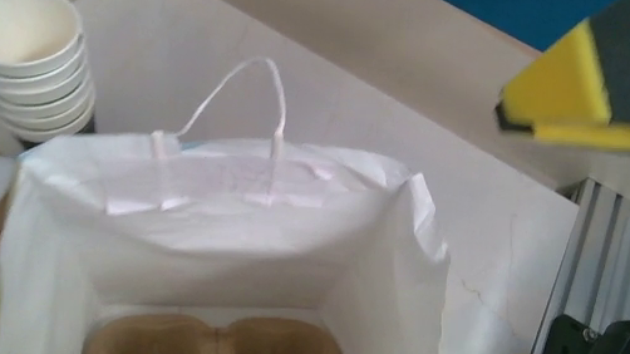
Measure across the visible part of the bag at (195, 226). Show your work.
Actual span ≈ 22.1 cm
Edge pixels: (13, 192), (446, 274)
Span in the image = sqrt((446 - 13)^2 + (274 - 192)^2) = 441 px
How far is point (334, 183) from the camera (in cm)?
28.9
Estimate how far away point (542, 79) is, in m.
0.18
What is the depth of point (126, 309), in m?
0.47
